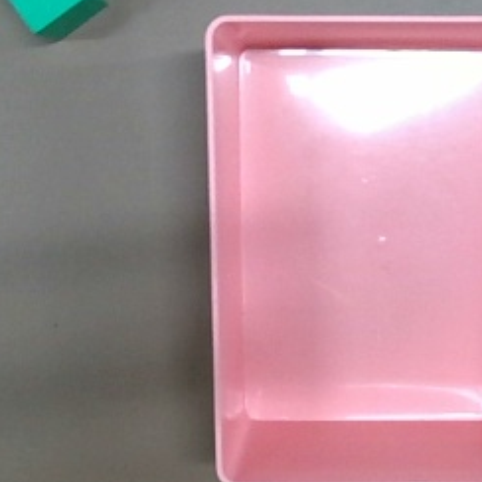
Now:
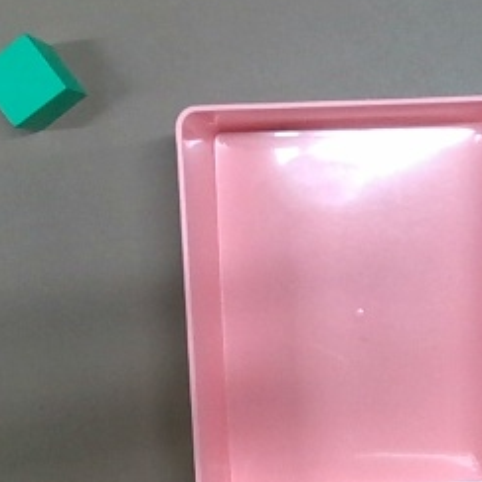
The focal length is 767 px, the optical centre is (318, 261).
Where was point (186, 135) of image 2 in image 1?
[216, 48]
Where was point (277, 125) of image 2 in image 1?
[307, 42]
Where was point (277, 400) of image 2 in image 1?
[295, 325]
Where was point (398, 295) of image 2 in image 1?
[421, 224]
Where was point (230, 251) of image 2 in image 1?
[252, 173]
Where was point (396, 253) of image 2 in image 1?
[421, 181]
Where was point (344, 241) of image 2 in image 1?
[369, 167]
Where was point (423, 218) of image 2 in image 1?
[451, 146]
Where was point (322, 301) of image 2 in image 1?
[345, 227]
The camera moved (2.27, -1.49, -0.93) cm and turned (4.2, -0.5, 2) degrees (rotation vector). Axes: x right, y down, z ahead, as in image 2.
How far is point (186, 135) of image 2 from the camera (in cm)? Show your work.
In image 1: (216, 48)
Lens distortion: small
Without the rotation = (216, 48) rotated by (-4.2, 0.5, -2) degrees = (218, 111)
Parallax in x = 218 − 186 = 32 px
Pixels from centre = 218 − 318 = -100 px
Depth = (focal length × move right − pixels from centre × move ahead) ÷ parallax = (767 × 2.27 − (-100) × (-0.93)) ÷ 32 = (1741.09 − 93) ÷ 32 = 1648.09 ÷ 32 = 51.5 cm
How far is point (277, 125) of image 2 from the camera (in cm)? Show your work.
In image 1: (307, 42)
Lens distortion: small
Without the rotation = (307, 42) rotated by (-4.2, 0.5, -2) degrees = (307, 102)
Parallax in x = 307 − 277 = 30 px
Pixels from centre = 307 − 318 = -11 px
Depth = (focal length × move right − pixels from centre × move ahead) ÷ parallax = (767 × 2.27 − (-11) × (-0.93)) ÷ 30 = (1741.09 − 10.23) ÷ 30 = 1730.86 ÷ 30 = 57.7 cm
